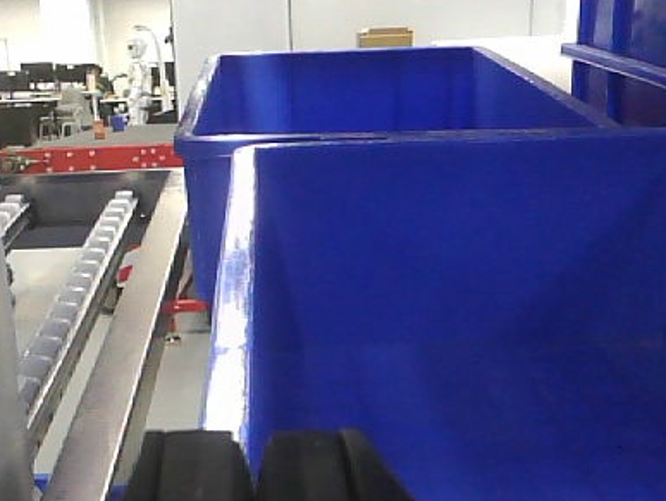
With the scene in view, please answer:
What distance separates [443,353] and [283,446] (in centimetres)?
56.4

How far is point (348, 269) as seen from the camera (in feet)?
2.171

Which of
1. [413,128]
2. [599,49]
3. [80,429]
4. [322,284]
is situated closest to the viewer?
[80,429]

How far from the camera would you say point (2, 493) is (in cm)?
46.5

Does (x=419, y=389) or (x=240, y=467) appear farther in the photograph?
(x=419, y=389)

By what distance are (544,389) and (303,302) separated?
0.606 ft

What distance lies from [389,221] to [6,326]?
0.297 m

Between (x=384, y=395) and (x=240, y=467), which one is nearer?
(x=240, y=467)

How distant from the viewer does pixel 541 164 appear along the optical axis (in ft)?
2.092

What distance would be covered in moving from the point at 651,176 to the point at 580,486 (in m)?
0.250

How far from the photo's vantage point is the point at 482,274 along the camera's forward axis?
0.665 m

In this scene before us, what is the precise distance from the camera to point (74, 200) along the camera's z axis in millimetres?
1111

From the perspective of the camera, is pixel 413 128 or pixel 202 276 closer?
pixel 202 276

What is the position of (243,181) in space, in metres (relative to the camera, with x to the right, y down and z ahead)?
(-0.059, -0.046, 0.567)

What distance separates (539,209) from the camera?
0.651m

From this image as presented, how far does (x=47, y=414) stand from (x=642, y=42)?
2.180ft

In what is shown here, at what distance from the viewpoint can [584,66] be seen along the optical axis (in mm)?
1004

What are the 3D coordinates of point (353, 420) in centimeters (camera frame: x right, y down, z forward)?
(1.4, 11.4, 57.6)

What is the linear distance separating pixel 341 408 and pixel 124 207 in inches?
22.80

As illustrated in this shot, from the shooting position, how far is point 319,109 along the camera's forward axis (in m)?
1.350

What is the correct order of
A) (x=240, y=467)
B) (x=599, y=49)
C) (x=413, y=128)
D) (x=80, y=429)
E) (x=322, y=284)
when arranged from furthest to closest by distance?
(x=413, y=128)
(x=599, y=49)
(x=322, y=284)
(x=80, y=429)
(x=240, y=467)

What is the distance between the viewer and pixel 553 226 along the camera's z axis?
655mm

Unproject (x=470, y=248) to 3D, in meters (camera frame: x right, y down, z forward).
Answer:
(0.103, -0.001, 0.659)
